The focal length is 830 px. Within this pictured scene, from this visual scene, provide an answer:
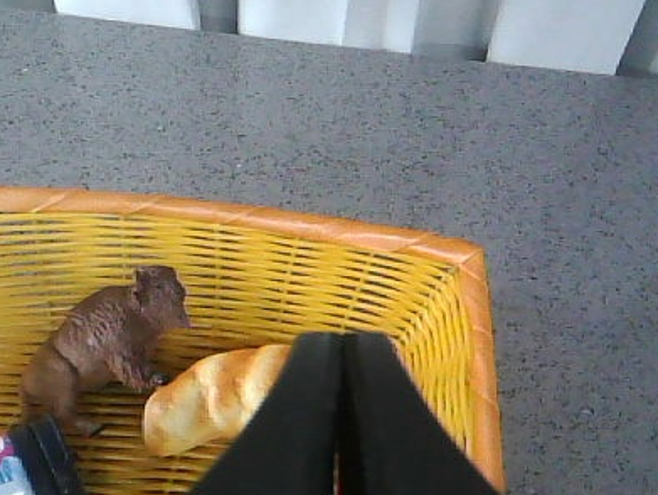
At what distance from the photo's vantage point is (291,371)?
0.100 meters

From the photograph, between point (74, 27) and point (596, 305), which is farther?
point (74, 27)

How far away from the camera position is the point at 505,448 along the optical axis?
0.423m

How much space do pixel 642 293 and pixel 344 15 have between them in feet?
0.886

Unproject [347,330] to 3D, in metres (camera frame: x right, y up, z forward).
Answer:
(0.010, -0.043, 0.436)

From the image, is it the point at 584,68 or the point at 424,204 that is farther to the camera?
the point at 584,68

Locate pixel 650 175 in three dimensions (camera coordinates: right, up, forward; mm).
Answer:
(212, 47, 544)

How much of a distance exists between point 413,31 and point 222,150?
0.169m

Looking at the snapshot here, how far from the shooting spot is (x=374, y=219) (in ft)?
1.651

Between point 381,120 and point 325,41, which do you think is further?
point 325,41

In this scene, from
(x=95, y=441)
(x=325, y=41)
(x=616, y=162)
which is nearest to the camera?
(x=95, y=441)

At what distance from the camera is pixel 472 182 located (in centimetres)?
52.7

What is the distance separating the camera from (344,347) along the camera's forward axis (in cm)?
10.7

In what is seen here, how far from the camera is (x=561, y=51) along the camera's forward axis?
1.925 ft

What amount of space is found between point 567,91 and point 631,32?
63 mm

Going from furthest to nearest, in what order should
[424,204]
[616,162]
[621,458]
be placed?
[616,162]
[424,204]
[621,458]

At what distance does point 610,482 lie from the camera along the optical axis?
418 mm

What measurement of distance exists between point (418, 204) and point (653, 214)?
0.496 ft

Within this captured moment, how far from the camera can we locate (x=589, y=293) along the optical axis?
0.483 metres

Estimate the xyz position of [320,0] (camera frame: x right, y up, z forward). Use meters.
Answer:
(-0.006, 0.171, 0.564)

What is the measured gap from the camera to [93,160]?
0.509 meters

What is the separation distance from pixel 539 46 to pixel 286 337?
298mm

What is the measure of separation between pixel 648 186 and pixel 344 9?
0.237 metres
